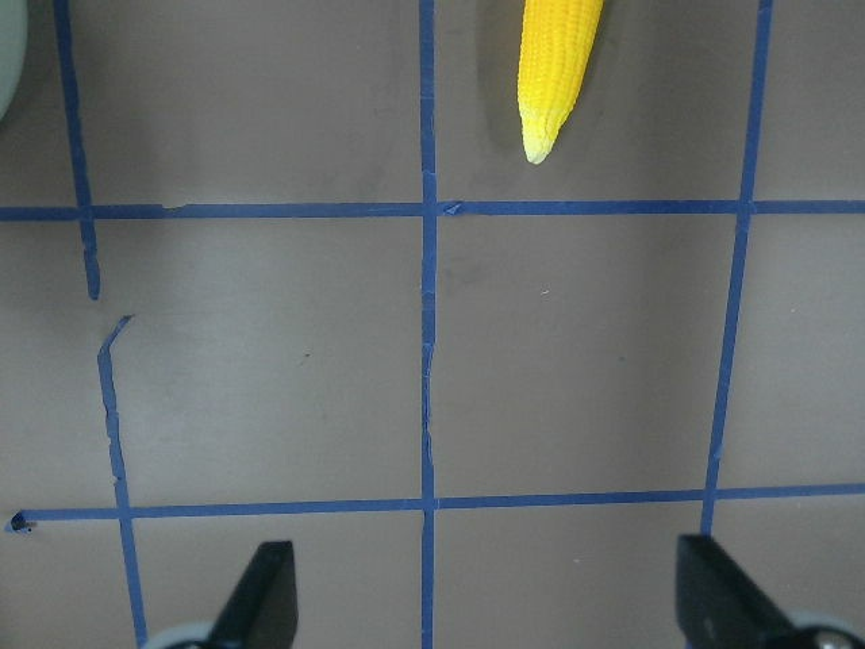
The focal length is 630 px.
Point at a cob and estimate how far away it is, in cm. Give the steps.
Position in the image: (560, 27)
Edge pixels: (517, 77), (579, 82)
Span in the image = sqrt((579 - 517)**2 + (82 - 77)**2) = 62 px
Actual span ~ 4.1 cm
Depth = focal length * actual span / span in the image = 630 * 4.1 / 62 = 41.7 cm
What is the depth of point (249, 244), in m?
0.46
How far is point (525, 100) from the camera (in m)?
0.42
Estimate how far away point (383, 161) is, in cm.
45.2
